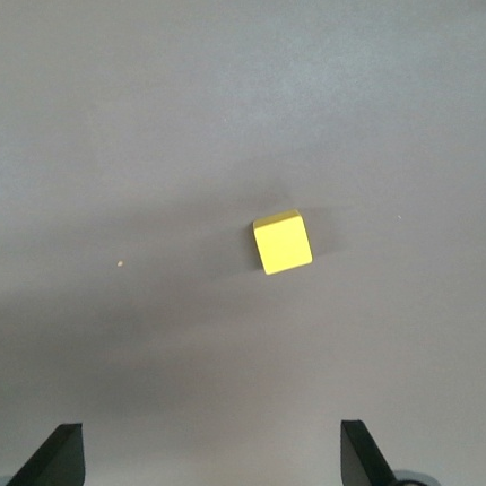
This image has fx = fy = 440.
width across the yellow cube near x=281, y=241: 2 inches
